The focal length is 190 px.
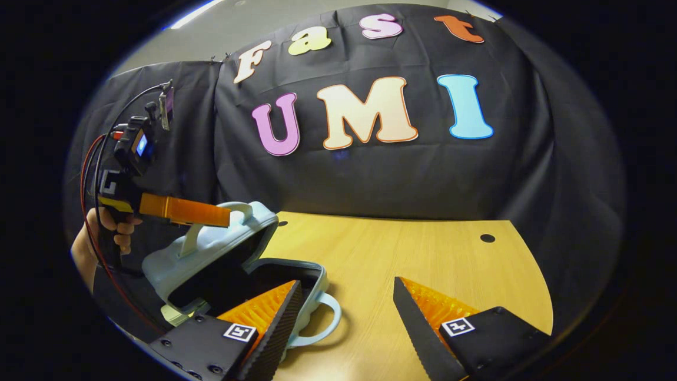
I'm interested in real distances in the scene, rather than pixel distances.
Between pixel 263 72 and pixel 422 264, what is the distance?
1.197m

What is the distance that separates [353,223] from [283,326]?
68.4 cm

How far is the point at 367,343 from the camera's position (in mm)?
233

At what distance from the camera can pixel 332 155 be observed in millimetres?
774

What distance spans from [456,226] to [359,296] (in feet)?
1.618

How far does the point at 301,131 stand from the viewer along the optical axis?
2.585 ft

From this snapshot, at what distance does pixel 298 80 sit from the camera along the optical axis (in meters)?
0.726

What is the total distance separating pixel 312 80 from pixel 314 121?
0.224m

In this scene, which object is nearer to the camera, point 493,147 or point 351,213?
point 493,147

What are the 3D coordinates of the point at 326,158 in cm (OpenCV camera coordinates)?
(-5.1, -15.6, 78.7)

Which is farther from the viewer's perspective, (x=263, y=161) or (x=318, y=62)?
(x=263, y=161)

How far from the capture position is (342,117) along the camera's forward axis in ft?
2.349

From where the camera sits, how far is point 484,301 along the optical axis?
0.255m

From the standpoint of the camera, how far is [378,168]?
725 millimetres

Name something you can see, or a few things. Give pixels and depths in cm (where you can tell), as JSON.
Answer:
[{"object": "wooden table", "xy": [427, 251], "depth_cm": 50.4}, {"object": "pale blue suitcase", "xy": [203, 254]}]

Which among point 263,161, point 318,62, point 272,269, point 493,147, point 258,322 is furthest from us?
point 263,161

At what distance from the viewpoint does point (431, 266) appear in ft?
1.416

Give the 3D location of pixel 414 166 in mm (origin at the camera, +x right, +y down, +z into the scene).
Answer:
(290, -108, 675)
